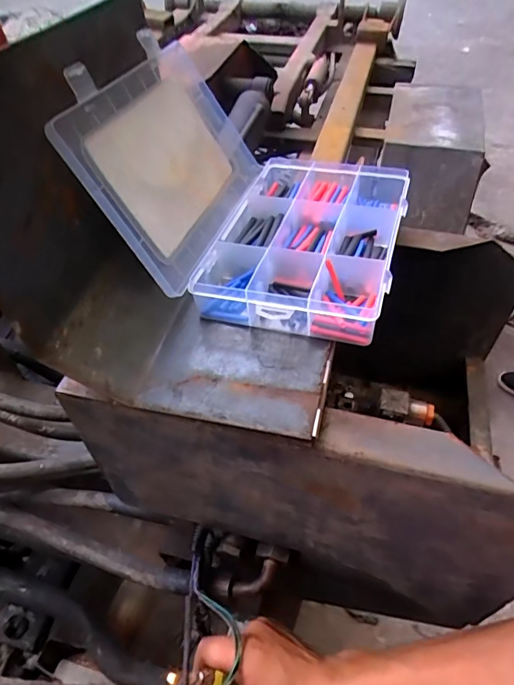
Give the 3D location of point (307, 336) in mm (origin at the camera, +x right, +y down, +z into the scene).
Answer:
(35, -4, 322)

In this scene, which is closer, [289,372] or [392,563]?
[289,372]

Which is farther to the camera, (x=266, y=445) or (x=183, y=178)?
(x=183, y=178)

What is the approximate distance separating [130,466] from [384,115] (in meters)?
1.800

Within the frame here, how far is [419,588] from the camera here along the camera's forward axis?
0.397m

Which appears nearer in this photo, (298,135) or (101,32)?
(101,32)

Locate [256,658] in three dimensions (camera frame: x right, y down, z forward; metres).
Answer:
(-0.001, 0.258, 0.375)

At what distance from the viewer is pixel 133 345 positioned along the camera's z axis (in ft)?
1.045

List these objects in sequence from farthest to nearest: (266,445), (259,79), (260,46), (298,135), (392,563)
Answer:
(260,46)
(298,135)
(259,79)
(392,563)
(266,445)

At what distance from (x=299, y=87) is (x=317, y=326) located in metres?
1.401

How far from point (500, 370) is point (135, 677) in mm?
1682

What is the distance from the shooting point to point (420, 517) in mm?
303

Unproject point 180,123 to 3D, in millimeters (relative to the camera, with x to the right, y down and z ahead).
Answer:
(-65, -186, 391)

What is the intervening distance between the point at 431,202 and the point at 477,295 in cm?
95.6

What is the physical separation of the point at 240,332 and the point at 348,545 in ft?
0.651

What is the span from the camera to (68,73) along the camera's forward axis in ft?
0.904

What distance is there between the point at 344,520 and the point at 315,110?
166.4cm

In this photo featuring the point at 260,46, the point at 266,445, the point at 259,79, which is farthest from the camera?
the point at 260,46

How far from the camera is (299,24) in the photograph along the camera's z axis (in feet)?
7.208

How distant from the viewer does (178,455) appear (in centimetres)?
33.0

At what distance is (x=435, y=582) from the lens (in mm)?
379

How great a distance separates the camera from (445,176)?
4.134ft

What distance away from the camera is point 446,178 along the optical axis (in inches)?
49.67
